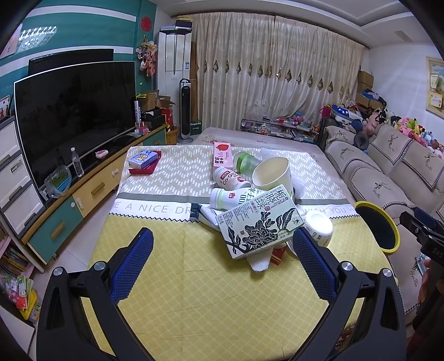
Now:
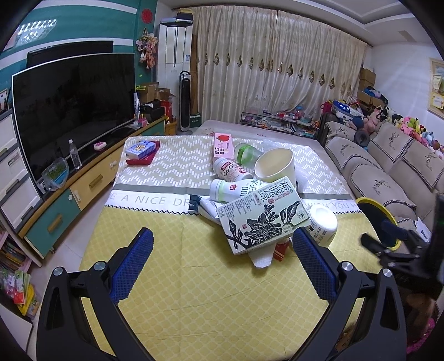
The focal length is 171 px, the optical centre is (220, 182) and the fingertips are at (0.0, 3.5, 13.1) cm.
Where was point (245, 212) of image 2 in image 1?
[243, 219]
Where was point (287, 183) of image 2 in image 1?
[283, 191]
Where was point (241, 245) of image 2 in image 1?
[240, 250]
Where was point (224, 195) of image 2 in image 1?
[223, 203]
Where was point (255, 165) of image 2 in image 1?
[253, 173]
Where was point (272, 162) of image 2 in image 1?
[269, 170]
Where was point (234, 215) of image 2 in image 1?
[232, 222]
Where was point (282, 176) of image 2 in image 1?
[278, 184]
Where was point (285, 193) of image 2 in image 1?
[281, 200]
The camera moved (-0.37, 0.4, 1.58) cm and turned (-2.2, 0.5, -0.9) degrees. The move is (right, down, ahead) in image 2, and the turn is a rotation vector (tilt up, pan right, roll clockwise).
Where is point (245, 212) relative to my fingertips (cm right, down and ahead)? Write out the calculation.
In image 1: (243, 219)
Lens distortion: small
Without the rotation = (243, 219) rotated by (2.2, -0.5, 0.9) degrees = (241, 212)
Shift in x = 241 - 245 = -4 px, too small to triangulate
Estimated depth ≈ 23.5 cm
Right of the camera ≈ 3.6 cm
Down from the camera ≈ 4.2 cm
From the fingertips = (right, down, depth) - fingertips = (3.6, 4.2, 23.5) - (0.0, 3.5, 13.1) = (3.6, 0.7, 10.4) cm
Between the fingers? no
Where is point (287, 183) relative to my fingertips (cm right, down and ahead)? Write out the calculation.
In image 1: (283, 191)
Lens distortion: small
Without the rotation = (283, 191) rotated by (2.2, -0.5, 0.9) degrees = (281, 185)
Shift in x = 281 - 287 = -6 px, too small to triangulate
Estimated depth ≈ 23.8 cm
Right of the camera ≈ 9.9 cm
Down from the camera ≈ 0.1 cm
From the fingertips = (right, down, depth) - fingertips = (9.9, 0.1, 23.8) - (0.0, 3.5, 13.1) = (9.9, -3.4, 10.7) cm
Between the fingers? no
